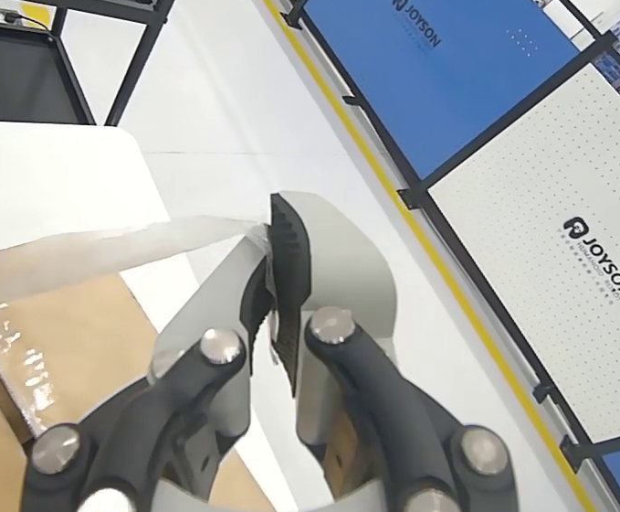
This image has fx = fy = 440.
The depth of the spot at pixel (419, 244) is 2053 millimetres.
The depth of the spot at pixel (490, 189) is 2036 millimetres.
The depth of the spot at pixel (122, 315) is 348 millimetres.
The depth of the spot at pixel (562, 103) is 1818 millimetres.
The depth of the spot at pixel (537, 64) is 1839 millimetres.
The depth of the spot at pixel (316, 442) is 95 millimetres.
